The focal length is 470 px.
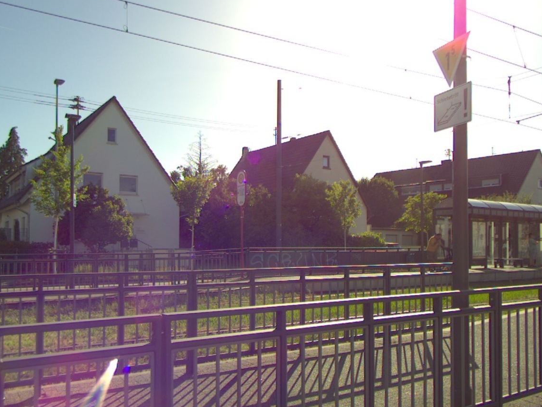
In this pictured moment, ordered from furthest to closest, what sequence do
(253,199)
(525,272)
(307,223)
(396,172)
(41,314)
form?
1. (396,172)
2. (307,223)
3. (253,199)
4. (525,272)
5. (41,314)

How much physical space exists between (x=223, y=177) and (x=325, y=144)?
29.5 ft

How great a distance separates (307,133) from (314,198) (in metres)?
11.3

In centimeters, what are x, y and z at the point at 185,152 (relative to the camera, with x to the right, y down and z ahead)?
(-659, -378, 3582)

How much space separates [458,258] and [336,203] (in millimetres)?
23954

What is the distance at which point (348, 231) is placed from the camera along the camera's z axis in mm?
32560

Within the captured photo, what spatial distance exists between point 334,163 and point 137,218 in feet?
58.4

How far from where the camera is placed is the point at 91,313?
8.67 meters

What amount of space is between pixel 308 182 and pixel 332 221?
2927 mm

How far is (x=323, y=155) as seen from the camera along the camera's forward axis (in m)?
39.2

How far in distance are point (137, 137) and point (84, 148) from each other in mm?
3517

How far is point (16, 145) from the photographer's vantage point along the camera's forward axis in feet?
160

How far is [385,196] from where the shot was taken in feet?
211

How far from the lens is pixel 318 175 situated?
127 feet

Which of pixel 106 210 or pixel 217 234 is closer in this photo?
pixel 106 210

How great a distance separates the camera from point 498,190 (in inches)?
2252

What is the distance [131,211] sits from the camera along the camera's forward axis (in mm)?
28513

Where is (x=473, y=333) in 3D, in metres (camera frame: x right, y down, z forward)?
(2.75, 1.74, 6.83)

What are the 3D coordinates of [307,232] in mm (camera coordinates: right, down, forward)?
(2208, 1814, 30282)

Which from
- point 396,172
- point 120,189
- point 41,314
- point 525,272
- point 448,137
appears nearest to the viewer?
point 448,137

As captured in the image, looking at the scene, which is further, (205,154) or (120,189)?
(205,154)

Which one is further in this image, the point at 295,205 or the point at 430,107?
the point at 295,205

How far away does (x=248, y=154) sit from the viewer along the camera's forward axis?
45895 mm
